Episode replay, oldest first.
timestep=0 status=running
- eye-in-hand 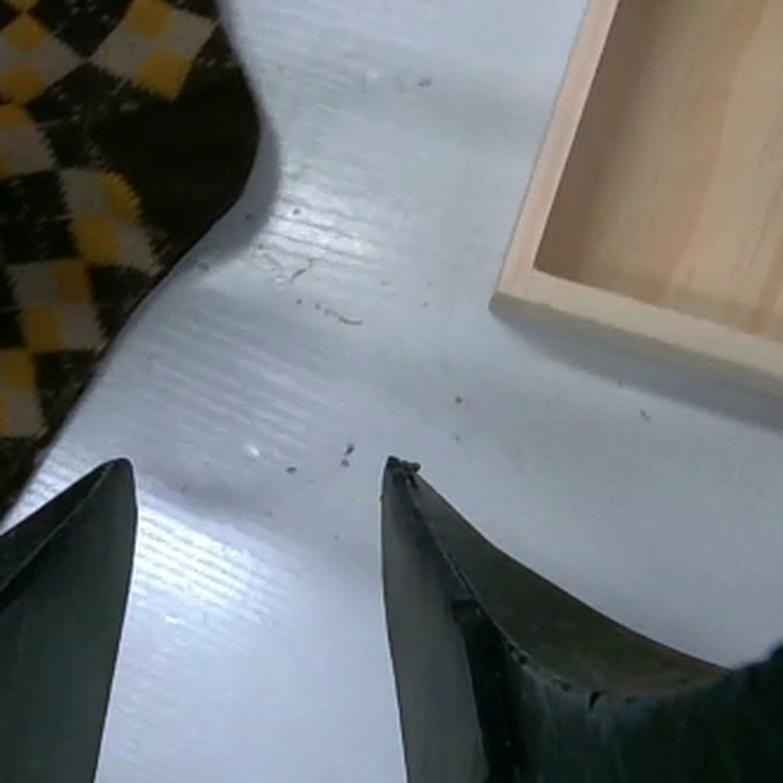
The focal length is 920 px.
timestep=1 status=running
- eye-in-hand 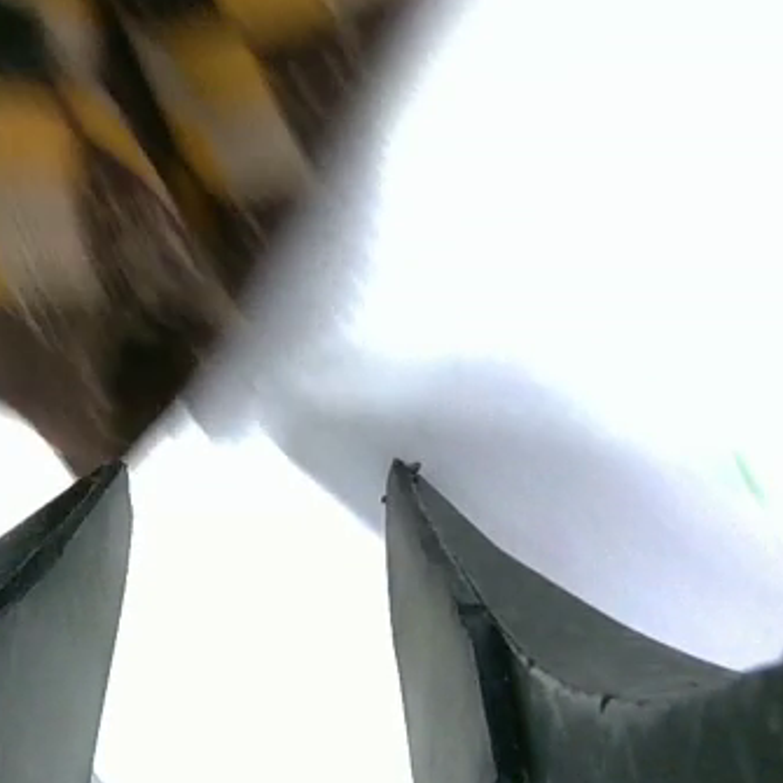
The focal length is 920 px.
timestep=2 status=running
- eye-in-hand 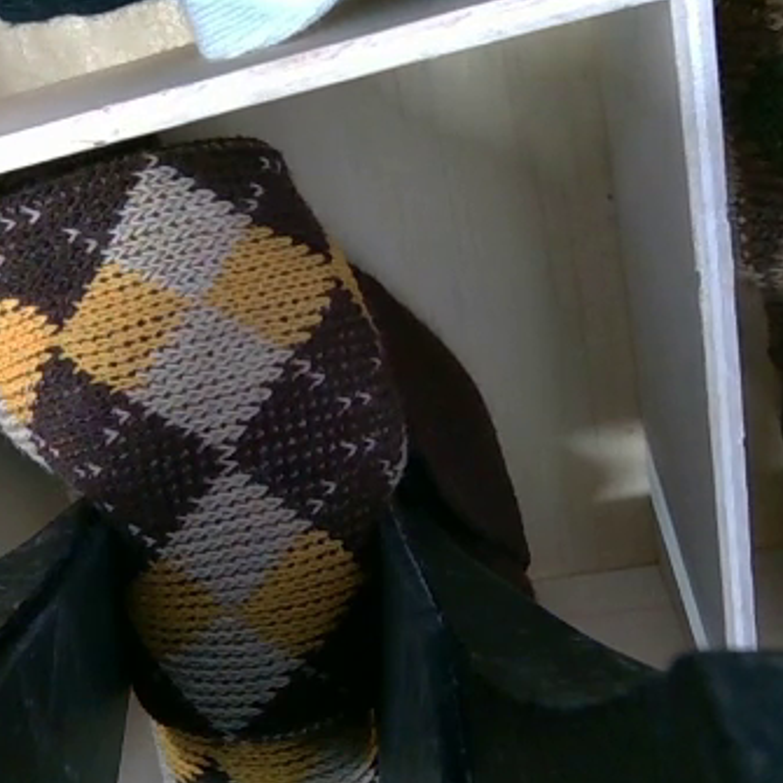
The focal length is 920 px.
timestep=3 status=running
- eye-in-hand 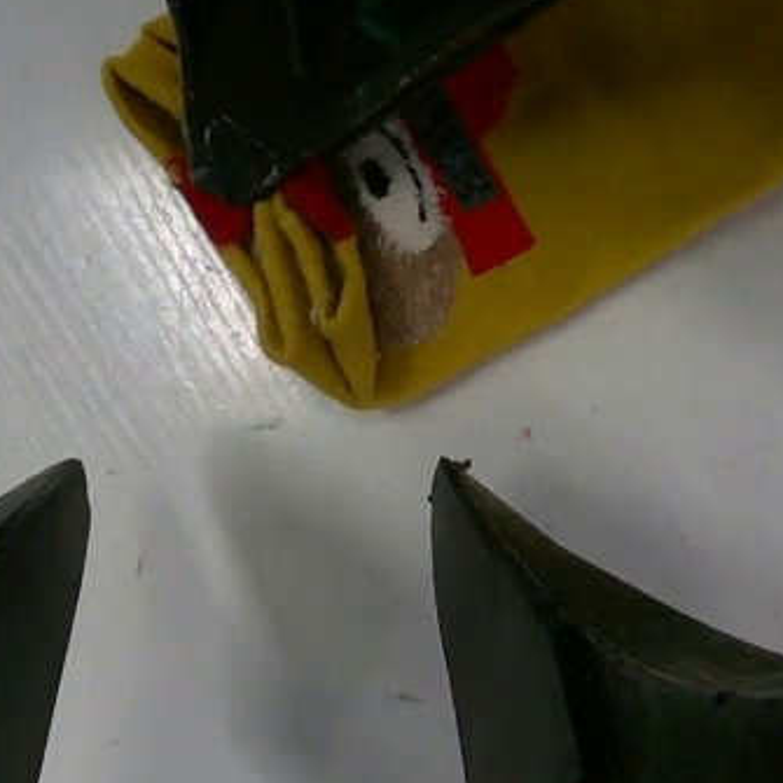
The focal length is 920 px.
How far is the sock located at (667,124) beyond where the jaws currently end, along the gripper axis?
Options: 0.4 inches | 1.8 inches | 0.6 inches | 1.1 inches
1.8 inches
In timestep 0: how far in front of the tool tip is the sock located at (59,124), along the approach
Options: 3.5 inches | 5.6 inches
5.6 inches
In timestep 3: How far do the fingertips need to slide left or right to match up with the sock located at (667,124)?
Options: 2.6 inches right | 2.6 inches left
2.6 inches right
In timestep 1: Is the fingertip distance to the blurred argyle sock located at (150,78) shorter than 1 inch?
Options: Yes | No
No
